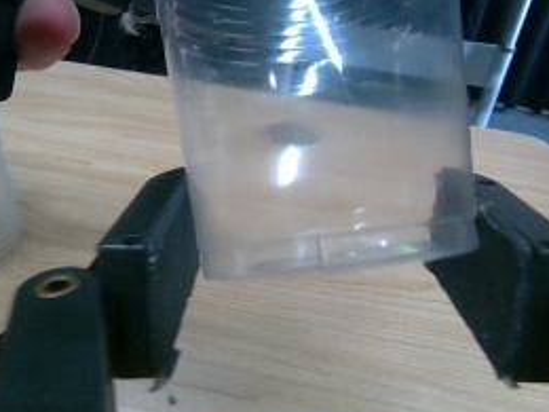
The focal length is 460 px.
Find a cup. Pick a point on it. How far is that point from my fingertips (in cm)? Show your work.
Where the fingertips would meet: at (307, 216), depth ~ 11.2 cm
Cup: at (307, 17), depth ~ 7.4 cm
Ahead = object depth - fingertip depth = 7.4 - 11.2 = -3.8 cm
Right of the fingertips ~ -0.3 cm
Down from the fingertips ~ -3.5 cm
Distance = sqrt(ahead**2 + right**2 + down**2) = sqrt((-3.8)**2 + (-0.3)**2 + (-3.5)**2) = 5.2 cm
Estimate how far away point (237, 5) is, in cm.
7.5
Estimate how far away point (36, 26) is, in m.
0.102
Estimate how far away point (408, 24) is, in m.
0.075
